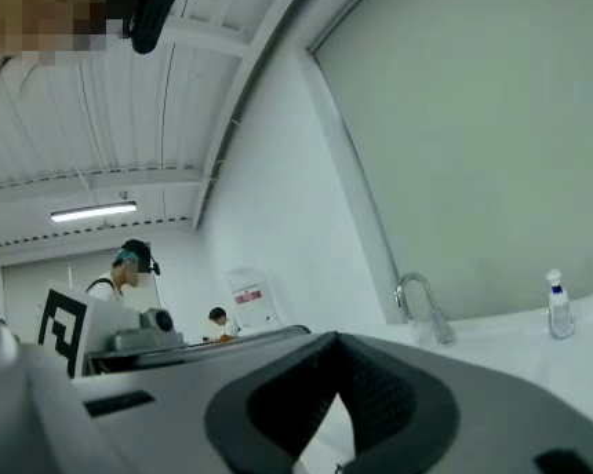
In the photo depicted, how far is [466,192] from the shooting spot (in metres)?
0.546

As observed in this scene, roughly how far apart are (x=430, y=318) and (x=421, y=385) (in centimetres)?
62.3

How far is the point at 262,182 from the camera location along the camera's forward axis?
1.483 meters

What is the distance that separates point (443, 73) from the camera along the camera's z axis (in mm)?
530

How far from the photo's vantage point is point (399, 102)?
714 mm

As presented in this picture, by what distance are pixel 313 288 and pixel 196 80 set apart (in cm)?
181.1

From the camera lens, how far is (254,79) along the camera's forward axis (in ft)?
4.884

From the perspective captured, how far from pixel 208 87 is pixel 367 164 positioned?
1547 millimetres

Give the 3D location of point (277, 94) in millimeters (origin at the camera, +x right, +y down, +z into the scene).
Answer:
(-157, -920, 1222)

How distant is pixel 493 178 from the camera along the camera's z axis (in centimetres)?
46.4

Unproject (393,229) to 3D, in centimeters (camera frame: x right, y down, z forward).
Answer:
(41.1, -3.3, 81.9)

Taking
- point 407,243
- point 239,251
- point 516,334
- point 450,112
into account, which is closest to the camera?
point 516,334

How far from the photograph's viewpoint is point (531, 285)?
380mm

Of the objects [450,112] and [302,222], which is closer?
[450,112]

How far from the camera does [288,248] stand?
128.1 cm

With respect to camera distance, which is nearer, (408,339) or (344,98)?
(408,339)

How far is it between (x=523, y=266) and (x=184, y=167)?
3.099m

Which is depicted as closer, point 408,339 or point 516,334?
point 516,334

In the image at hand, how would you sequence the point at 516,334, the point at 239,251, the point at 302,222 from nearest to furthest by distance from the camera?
the point at 516,334, the point at 302,222, the point at 239,251

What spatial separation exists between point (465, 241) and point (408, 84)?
2.243 feet

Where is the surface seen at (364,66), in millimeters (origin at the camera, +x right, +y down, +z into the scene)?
(297, -859, 827)

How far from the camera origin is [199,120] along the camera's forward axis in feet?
6.089

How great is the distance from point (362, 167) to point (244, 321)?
1.281 metres
